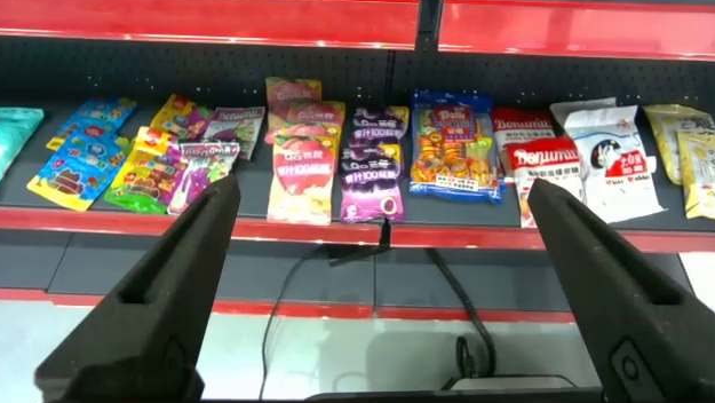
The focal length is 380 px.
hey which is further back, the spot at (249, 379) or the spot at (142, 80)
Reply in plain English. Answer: Out of the spot at (249, 379) and the spot at (142, 80), the one further from the camera is the spot at (249, 379).
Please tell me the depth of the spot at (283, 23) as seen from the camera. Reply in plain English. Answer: From the viewpoint of this photo, the spot at (283, 23) is 30.6 cm away.
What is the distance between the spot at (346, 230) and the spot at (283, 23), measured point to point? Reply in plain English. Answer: The estimated distance from the spot at (283, 23) to the spot at (346, 230) is 39.5 cm.
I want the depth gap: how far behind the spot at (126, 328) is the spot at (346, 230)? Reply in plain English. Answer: Depth-wise, the spot at (346, 230) exceeds the spot at (126, 328) by 57.3 cm.
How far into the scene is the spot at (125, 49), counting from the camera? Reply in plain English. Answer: In this image, the depth of the spot at (125, 49) is roughly 71.2 cm.
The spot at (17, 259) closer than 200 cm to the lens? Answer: Yes.
